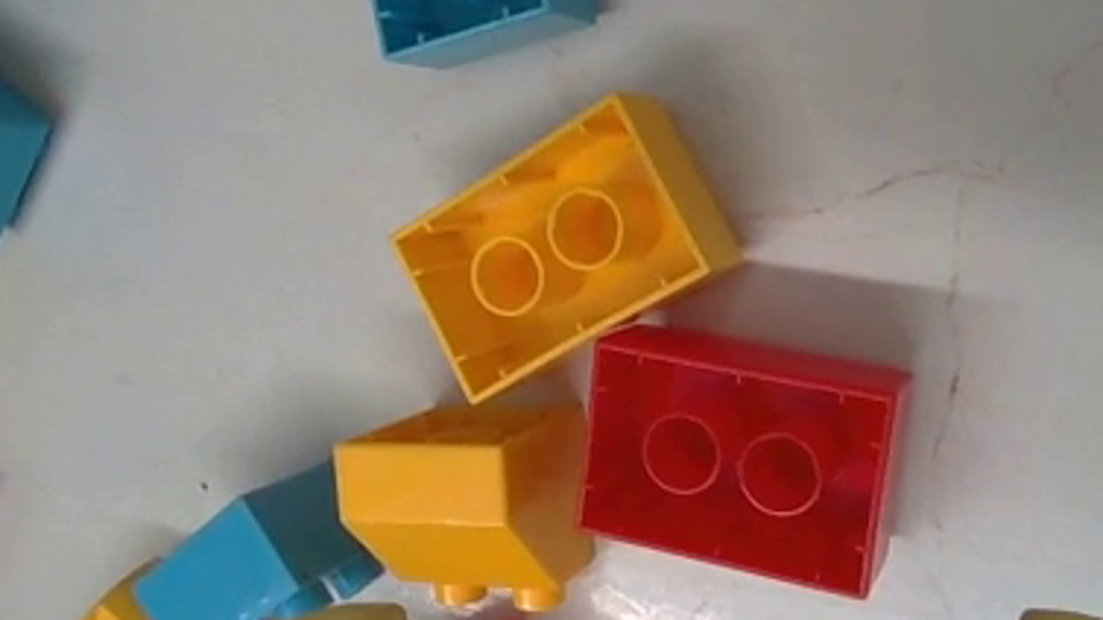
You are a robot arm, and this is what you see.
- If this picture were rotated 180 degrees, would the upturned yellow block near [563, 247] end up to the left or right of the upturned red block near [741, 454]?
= right
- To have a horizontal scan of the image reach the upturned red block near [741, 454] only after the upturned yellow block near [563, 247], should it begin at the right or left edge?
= left
